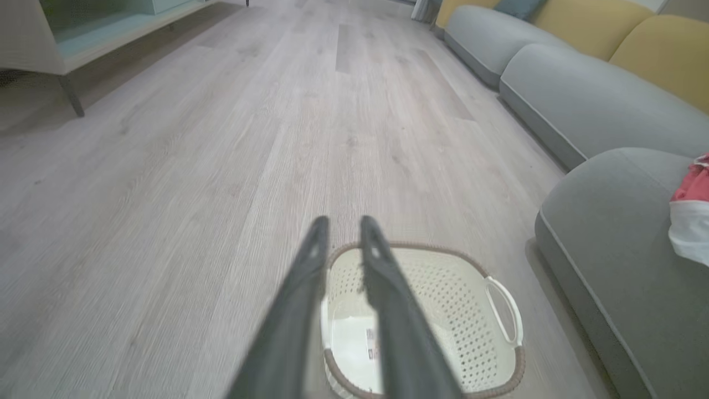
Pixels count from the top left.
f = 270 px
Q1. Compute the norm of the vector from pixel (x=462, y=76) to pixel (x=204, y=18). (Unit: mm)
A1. A string stretched from pixel (x=462, y=76) to pixel (x=204, y=18) would measure 1834 mm.

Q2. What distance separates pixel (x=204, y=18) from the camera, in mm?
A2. In camera coordinates, pixel (x=204, y=18) has a depth of 1799 mm.

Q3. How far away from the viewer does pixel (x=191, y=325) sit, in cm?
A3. From the viewpoint of this photo, pixel (x=191, y=325) is 47.8 cm away.

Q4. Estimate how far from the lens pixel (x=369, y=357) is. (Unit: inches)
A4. Seen from the camera, pixel (x=369, y=357) lies at a depth of 18.9 in.

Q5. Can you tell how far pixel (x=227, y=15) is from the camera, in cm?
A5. In camera coordinates, pixel (x=227, y=15) has a depth of 194.5 cm.

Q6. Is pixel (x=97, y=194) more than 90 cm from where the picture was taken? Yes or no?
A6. no

